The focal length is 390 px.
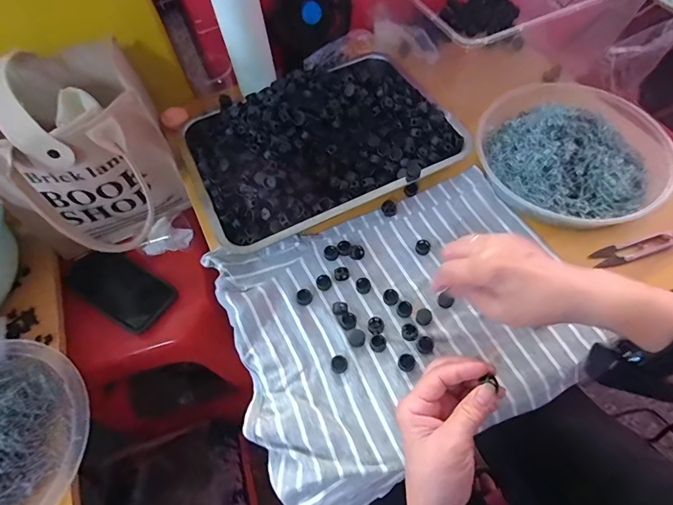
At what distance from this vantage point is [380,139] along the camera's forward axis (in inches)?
19.66

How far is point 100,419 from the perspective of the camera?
0.707 metres

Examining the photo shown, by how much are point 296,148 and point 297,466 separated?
1.145 ft

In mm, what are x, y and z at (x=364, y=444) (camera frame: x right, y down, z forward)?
(26, 181, 368)

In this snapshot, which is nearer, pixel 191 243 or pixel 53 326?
pixel 53 326

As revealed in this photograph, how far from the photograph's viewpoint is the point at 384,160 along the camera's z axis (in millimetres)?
500

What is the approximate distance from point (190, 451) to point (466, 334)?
53.0 centimetres

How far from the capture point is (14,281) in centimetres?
51.5

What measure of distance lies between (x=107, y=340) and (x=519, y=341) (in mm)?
528

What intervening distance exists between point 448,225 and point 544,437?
249 millimetres

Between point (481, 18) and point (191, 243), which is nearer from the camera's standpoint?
point (191, 243)

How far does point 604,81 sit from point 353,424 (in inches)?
29.14

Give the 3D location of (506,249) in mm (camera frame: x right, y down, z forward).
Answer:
(143, -3, 328)

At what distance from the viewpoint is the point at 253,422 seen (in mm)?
376

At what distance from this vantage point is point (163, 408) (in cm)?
85.0

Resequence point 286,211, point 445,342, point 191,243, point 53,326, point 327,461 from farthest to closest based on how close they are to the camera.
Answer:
1. point 191,243
2. point 53,326
3. point 286,211
4. point 445,342
5. point 327,461

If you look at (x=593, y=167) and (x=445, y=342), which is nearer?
(x=445, y=342)

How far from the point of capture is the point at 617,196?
0.451 metres

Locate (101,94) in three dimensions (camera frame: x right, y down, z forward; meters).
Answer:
(-0.323, -0.217, 0.533)

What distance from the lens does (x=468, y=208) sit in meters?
0.487

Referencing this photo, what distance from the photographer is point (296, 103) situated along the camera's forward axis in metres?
0.479

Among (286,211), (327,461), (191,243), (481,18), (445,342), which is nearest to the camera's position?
(327,461)

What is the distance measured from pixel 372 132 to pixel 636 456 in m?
0.457
